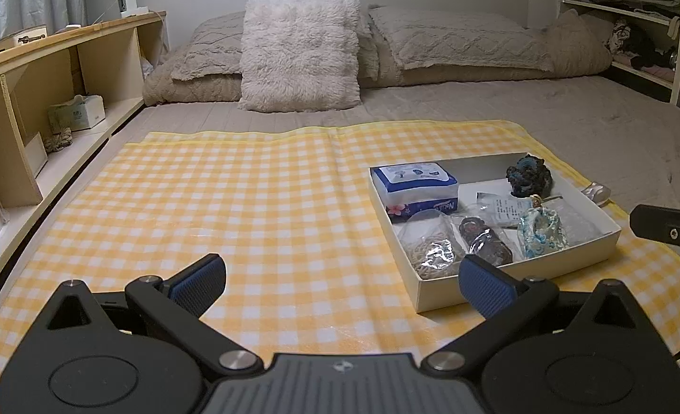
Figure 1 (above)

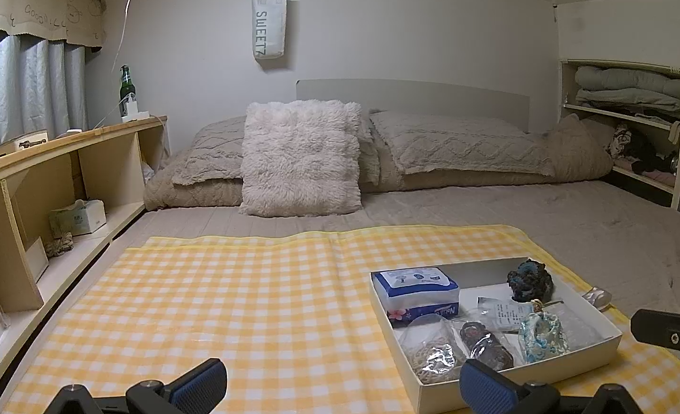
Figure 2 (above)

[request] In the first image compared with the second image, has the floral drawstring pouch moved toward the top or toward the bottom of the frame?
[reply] Toward the top.
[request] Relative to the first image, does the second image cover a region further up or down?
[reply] Up.
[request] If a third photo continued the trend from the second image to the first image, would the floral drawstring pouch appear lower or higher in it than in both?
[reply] Higher.
